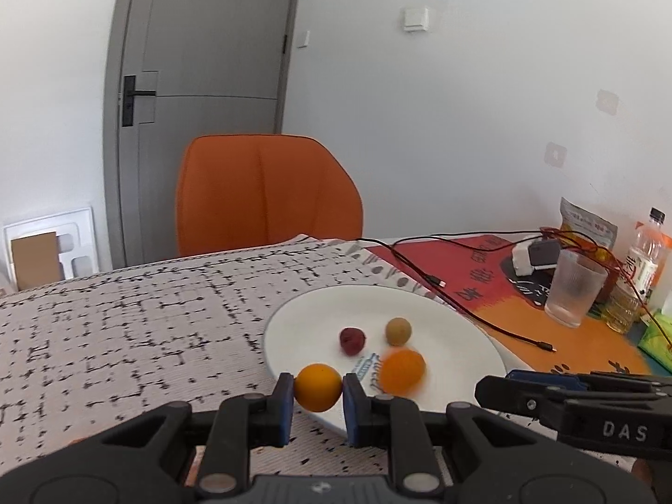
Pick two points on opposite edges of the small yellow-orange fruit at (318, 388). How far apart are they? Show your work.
Real size ≈ 2.0 cm
Edges: (318, 363), (318, 412)
Size in the image = 412 − 363 = 49 px
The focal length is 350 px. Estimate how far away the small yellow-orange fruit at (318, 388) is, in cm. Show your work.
Distance = focal length × real size / size in the image = 350 × 2.0 / 49 = 14.3 cm
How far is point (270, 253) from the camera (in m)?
0.495
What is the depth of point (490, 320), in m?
0.412
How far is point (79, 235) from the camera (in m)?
1.260
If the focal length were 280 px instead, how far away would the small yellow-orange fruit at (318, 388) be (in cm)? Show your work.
Distance = focal length × real size / size in the image = 280 × 2.0 / 49 = 11.4 cm
